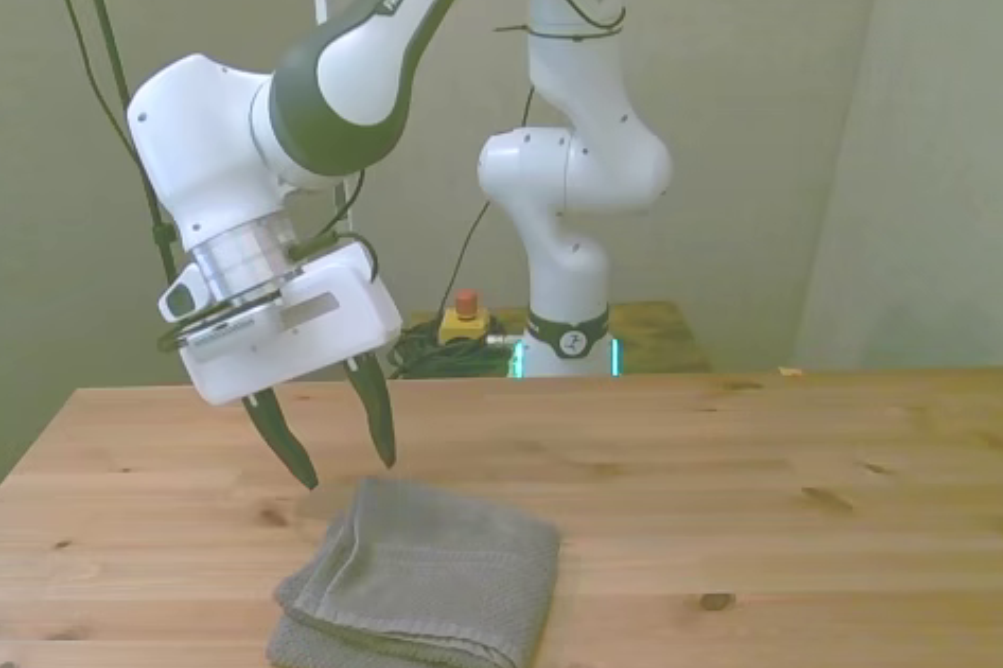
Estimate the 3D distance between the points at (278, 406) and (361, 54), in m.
0.29
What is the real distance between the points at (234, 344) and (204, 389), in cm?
5.5
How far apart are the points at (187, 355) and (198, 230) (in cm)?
12.1
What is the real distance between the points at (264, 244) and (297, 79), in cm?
12.4
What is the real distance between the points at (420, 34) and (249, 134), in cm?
15.2
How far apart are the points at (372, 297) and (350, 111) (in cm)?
13.4
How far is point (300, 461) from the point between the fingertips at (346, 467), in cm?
4.4
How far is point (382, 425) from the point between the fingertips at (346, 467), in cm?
5.9
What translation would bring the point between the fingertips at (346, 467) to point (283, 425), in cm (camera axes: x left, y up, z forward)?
5.6, 3.7, 0.1
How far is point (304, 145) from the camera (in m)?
0.59
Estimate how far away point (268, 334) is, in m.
0.68
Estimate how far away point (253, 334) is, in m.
0.69
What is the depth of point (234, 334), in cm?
69.7
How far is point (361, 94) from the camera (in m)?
0.58
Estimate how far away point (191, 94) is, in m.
0.61
